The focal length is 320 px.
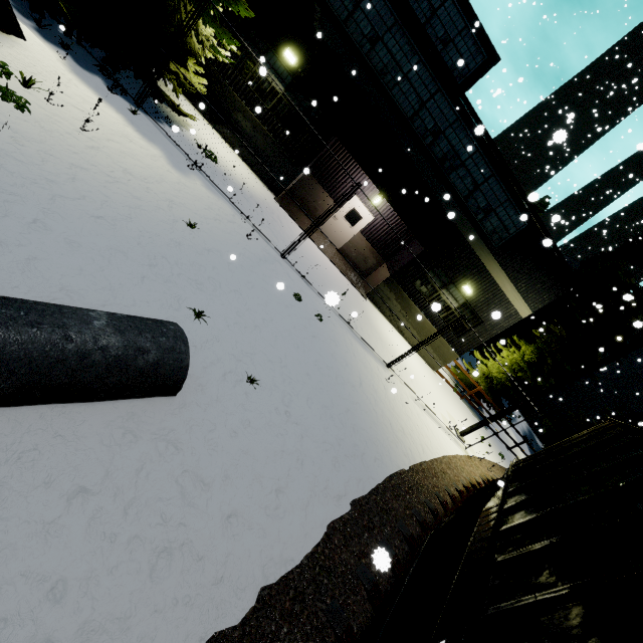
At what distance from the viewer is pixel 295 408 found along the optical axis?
579cm

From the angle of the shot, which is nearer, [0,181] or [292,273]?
[0,181]

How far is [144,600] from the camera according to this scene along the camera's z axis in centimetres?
261

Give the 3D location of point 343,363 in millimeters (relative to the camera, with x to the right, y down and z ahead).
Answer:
(582, 1124, 8664)

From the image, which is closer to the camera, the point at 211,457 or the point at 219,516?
the point at 219,516

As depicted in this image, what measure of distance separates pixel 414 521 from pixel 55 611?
5.83m

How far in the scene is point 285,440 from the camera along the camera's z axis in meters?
5.05

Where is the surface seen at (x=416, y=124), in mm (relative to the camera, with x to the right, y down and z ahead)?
(3682, -7657, 12469)

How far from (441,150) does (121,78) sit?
431 inches

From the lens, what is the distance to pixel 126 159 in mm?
6453

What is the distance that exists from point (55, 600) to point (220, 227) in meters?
7.10

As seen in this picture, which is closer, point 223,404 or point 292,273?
point 223,404

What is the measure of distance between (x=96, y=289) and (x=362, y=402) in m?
6.10

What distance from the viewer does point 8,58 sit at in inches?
213

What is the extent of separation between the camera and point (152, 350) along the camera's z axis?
3.55 m

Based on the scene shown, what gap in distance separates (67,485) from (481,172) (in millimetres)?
15436

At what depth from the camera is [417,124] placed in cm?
1247

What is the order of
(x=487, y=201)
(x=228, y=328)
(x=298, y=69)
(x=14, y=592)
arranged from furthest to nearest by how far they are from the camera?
(x=487, y=201), (x=298, y=69), (x=228, y=328), (x=14, y=592)

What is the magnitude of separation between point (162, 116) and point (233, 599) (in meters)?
11.4

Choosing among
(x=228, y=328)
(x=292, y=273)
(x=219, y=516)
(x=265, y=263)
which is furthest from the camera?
(x=292, y=273)

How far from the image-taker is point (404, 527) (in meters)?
5.88

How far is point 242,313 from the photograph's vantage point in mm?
6305

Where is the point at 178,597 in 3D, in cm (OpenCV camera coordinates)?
(-124, 240, 279)
